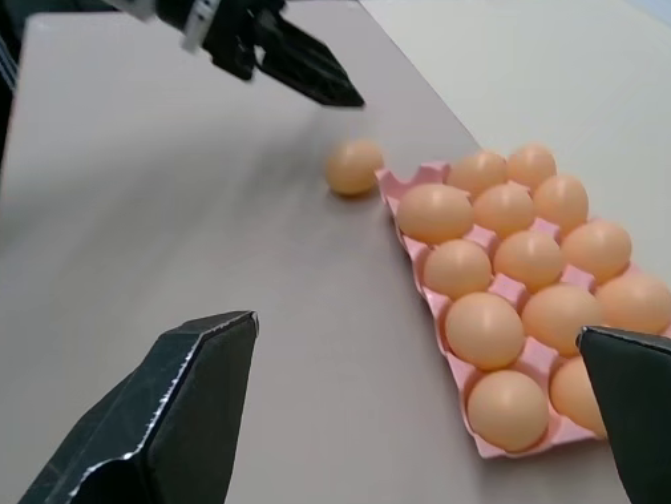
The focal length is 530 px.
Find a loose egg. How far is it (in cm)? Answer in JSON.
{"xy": [352, 165], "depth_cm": 38.2}
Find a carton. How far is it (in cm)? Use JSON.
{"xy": [506, 290], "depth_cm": 29.8}
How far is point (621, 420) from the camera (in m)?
0.09
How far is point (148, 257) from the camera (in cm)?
34.3
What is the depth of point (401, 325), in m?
0.32
